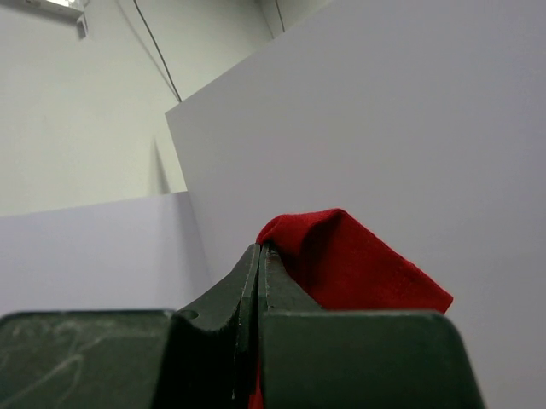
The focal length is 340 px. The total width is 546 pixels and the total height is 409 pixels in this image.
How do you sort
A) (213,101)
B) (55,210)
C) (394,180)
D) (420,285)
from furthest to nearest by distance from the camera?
(213,101)
(55,210)
(394,180)
(420,285)

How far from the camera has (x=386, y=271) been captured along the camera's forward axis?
15.2 cm

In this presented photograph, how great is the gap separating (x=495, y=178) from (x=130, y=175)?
0.958m

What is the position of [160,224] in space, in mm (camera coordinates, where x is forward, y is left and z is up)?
(1009, 341, -52)

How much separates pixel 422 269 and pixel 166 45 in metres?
1.156

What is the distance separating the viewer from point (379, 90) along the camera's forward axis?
662 millimetres

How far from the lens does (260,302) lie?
0.276 feet

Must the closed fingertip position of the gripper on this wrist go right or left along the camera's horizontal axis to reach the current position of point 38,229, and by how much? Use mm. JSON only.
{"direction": "left", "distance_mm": 555}

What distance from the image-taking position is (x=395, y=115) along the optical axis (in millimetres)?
656

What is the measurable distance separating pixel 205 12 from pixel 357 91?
1.052 metres

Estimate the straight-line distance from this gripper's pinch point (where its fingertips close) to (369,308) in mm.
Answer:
55

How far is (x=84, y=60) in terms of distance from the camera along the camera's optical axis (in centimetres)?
101.2

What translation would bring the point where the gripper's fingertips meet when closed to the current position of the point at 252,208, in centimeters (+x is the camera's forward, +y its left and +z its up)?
(77.4, 5.4, 1.6)

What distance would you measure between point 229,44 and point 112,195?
2.932 feet

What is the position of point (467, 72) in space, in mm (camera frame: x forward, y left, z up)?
(572, -332, 231)

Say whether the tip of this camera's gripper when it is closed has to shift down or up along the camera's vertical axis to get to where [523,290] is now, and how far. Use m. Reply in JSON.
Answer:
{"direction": "down", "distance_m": 0.129}

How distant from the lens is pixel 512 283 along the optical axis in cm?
59.8

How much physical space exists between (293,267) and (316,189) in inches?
25.94

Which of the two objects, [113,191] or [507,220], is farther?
[113,191]

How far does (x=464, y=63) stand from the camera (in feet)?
1.878

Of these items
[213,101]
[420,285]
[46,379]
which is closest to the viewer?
[46,379]

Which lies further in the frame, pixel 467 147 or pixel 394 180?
pixel 394 180

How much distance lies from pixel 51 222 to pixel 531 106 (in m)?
1.015

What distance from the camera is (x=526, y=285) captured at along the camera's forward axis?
0.585 m

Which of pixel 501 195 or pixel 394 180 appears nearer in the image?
pixel 501 195

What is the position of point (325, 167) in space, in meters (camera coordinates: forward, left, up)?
(0.764, -0.115, 0.090)

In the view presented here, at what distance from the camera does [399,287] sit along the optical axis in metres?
0.151
